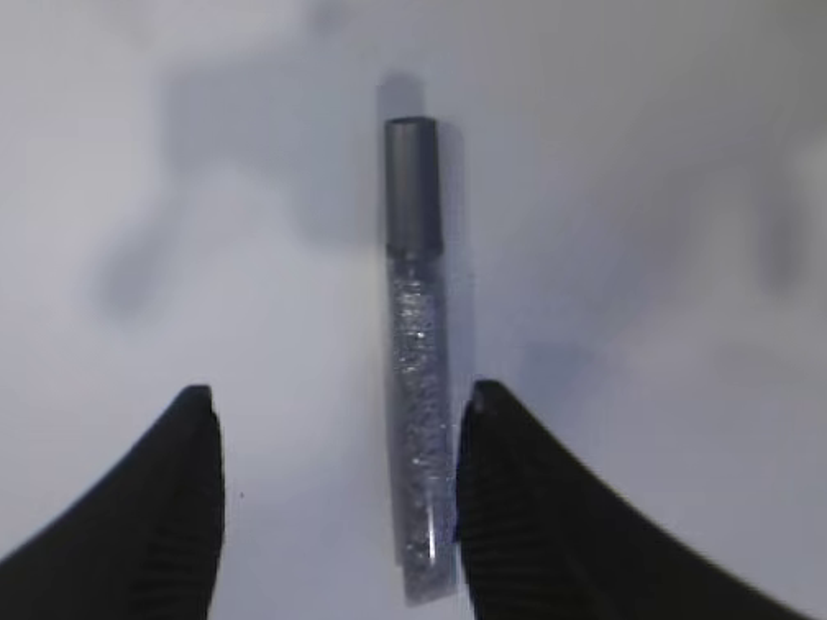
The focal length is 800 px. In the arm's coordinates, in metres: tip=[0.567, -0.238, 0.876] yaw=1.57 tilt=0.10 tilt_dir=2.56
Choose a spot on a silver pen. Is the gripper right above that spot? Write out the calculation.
Silver pen: at (417, 353)
Spot straight below the gripper: (312, 231)
Gap right in the picture ≈ 0.025 m
Gap up in the picture ≈ -0.026 m
Picture right, in the arm's axes = (cos(yaw), sin(yaw)) = (cos(1.57), sin(1.57)) = (0.001, 1.000)
Picture up, in the arm's axes = (-sin(yaw), cos(yaw)) = (-1.000, 0.001)
Move = gap right * picture right + gap up * picture up = 0.025 * (0.001, 1.000) + (-0.026) * (-1.000, 0.001) = (0.026, 0.025) m
New position = tip + move = (0.567, -0.238) + (0.026, 0.025) = (0.593, -0.213) m
Length of the move = sqrt(0.026^2 + 0.025^2) = 0.036 m
Lined up (within 0.02 m)? 0.036 >= 0.02, so no
